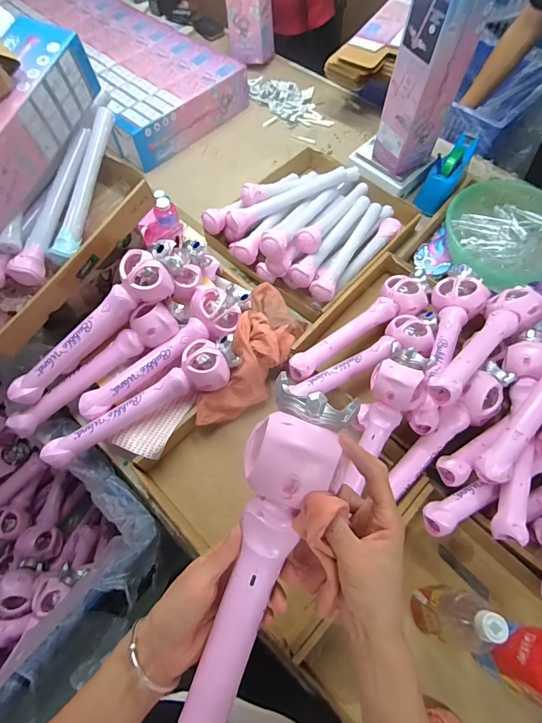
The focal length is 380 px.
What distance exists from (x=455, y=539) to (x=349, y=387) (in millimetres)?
311

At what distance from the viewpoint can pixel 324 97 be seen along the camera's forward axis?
117.0cm

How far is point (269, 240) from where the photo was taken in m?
0.75

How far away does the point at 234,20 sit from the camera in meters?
1.16

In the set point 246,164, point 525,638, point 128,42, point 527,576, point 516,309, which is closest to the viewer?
point 525,638

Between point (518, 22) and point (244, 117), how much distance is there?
73.1 cm

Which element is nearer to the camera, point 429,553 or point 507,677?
point 507,677

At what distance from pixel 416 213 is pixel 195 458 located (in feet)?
2.48

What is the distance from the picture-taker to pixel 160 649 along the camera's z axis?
307 millimetres

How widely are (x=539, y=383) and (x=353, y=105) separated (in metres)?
0.99

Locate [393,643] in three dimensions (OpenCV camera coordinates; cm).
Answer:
(9.2, 21.1, 28.4)

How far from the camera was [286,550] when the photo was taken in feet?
1.05

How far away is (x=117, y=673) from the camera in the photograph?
305mm

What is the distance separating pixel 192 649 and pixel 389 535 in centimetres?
18.8

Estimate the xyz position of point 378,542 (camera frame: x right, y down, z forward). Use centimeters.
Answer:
(8.4, 14.0, 29.4)

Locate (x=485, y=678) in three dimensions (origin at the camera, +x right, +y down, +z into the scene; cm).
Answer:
(32.2, 47.6, 57.0)

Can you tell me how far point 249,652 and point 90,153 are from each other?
2.592 feet

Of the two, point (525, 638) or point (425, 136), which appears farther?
point (425, 136)

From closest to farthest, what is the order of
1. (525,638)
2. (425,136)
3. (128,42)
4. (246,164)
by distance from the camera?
(525,638), (425,136), (246,164), (128,42)

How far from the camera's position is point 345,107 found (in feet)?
3.77

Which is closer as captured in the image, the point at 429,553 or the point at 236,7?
the point at 429,553

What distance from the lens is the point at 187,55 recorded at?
1106 millimetres

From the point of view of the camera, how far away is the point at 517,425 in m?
0.59
